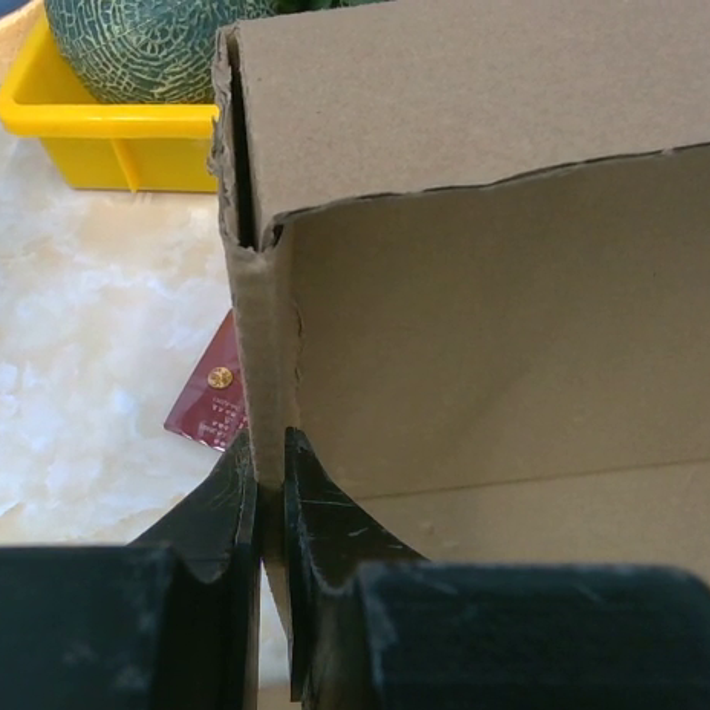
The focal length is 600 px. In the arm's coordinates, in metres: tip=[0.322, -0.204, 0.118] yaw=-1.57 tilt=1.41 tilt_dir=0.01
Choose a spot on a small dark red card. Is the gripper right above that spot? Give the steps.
Small dark red card: at (208, 413)
Spot straight below the gripper: (273, 445)
Error right in the picture ≈ -0.036 m
Error up in the picture ≈ 0.059 m
Picture right, in the arm's axes = (cos(yaw), sin(yaw)) = (cos(-1.57), sin(-1.57)) = (0.001, -1.000)
Picture up, in the arm's axes = (-sin(yaw), cos(yaw)) = (1.000, 0.001)
Move = error right × picture right + error up × picture up = -0.036 × (0.001, -1.000) + 0.059 × (1.000, 0.001) = (0.059, 0.036) m
New position = tip + move = (0.322, -0.204) + (0.059, 0.036) = (0.381, -0.168) m
Distance to move = √(0.059² + 0.036²) = 0.069 m
Lined up (within 0.02 m)? 0.069 ≥ 0.02, so no
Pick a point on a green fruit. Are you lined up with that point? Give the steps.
Green fruit: at (130, 49)
Spot straight below the gripper: (273, 445)
Error right in the picture ≈ -0.069 m
Error up in the picture ≈ 0.212 m
Picture right, in the arm's axes = (cos(yaw), sin(yaw)) = (cos(-1.57), sin(-1.57)) = (0.001, -1.000)
Picture up, in the arm's axes = (-sin(yaw), cos(yaw)) = (1.000, 0.001)
Move = error right × picture right + error up × picture up = -0.069 × (0.001, -1.000) + 0.212 × (1.000, 0.001) = (0.212, 0.069) m
New position = tip + move = (0.322, -0.204) + (0.212, 0.069) = (0.534, -0.135) m
Distance to move = √(0.212² + 0.069²) = 0.223 m
Lined up (within 0.02 m)? 0.223 ≥ 0.02, so no
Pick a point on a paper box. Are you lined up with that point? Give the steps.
Paper box: at (473, 309)
Spot straight below the gripper: (273, 445)
Error right in the picture ≈ 0.059 m
Error up in the picture ≈ 0.046 m
Picture right, in the arm's axes = (cos(yaw), sin(yaw)) = (cos(-1.57), sin(-1.57)) = (0.001, -1.000)
Picture up, in the arm's axes = (-sin(yaw), cos(yaw)) = (1.000, 0.001)
Move = error right × picture right + error up × picture up = 0.059 × (0.001, -1.000) + 0.046 × (1.000, 0.001) = (0.046, -0.059) m
New position = tip + move = (0.322, -0.204) + (0.046, -0.059) = (0.368, -0.263) m
Distance to move = √(0.046² + (-0.059)²) = 0.075 m
Lined up (within 0.02 m)? 0.075 ≥ 0.02, so no
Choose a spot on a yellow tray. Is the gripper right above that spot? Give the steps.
Yellow tray: at (103, 146)
Spot straight below the gripper: (273, 445)
Error right in the picture ≈ -0.091 m
Error up in the picture ≈ 0.192 m
Picture right, in the arm's axes = (cos(yaw), sin(yaw)) = (cos(-1.57), sin(-1.57)) = (0.001, -1.000)
Picture up, in the arm's axes = (-sin(yaw), cos(yaw)) = (1.000, 0.001)
Move = error right × picture right + error up × picture up = -0.091 × (0.001, -1.000) + 0.192 × (1.000, 0.001) = (0.192, 0.091) m
New position = tip + move = (0.322, -0.204) + (0.192, 0.091) = (0.514, -0.113) m
Distance to move = √(0.192² + 0.091²) = 0.212 m
Lined up (within 0.02 m)? 0.212 ≥ 0.02, so no
